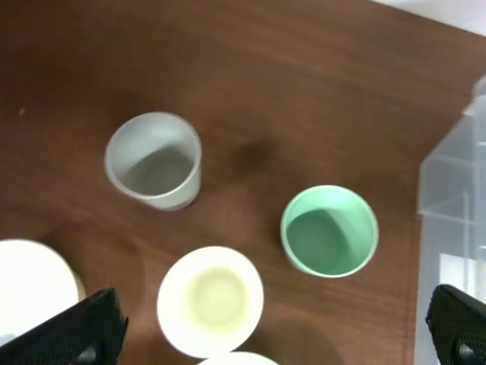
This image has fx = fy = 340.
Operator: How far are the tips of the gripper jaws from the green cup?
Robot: 25.8 centimetres
